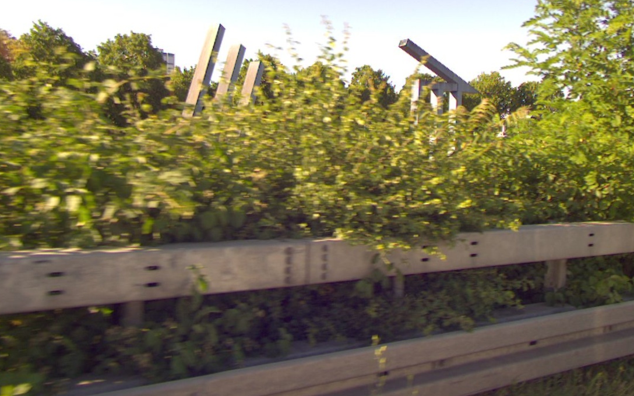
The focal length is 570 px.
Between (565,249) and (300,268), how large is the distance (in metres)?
1.83

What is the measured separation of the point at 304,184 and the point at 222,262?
1.65ft

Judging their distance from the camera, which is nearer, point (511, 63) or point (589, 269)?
point (589, 269)

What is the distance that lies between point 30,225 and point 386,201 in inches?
57.8

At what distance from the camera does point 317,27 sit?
2775 millimetres

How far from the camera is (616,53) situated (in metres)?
3.70

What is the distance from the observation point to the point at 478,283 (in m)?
3.29

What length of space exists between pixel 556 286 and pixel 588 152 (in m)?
0.99

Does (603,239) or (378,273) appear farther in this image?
(603,239)

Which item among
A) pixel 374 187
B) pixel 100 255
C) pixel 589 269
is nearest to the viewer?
pixel 100 255

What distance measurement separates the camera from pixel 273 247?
94.0 inches

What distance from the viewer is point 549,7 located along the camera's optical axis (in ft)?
14.4

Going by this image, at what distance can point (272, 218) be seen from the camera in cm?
271

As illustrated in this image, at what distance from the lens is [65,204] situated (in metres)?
2.36

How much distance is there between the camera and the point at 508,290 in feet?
12.2

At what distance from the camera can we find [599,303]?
3.52m

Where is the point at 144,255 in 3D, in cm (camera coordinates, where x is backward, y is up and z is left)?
(-213, -20, 65)

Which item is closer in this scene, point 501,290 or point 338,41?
point 338,41

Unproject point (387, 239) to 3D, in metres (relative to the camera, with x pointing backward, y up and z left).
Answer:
(-2.68, -0.18, -0.32)

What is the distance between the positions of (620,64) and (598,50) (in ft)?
0.61

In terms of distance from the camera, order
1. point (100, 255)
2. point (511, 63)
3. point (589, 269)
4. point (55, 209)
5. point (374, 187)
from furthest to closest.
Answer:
1. point (511, 63)
2. point (589, 269)
3. point (374, 187)
4. point (55, 209)
5. point (100, 255)

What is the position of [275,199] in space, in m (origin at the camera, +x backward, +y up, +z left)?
(-2.88, -0.01, 0.21)

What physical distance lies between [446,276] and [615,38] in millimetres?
1940
